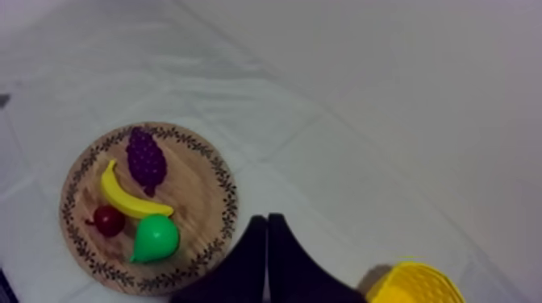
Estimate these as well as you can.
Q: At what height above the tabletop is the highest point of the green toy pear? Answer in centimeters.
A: 5.8 cm.
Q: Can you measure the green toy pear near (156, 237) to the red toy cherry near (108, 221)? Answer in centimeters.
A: 8.9 cm.
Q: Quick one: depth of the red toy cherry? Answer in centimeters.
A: 41.3 cm.
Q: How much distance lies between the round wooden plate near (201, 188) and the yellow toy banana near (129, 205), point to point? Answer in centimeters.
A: 12.4 cm.
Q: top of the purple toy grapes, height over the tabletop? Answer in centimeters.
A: 4.9 cm.
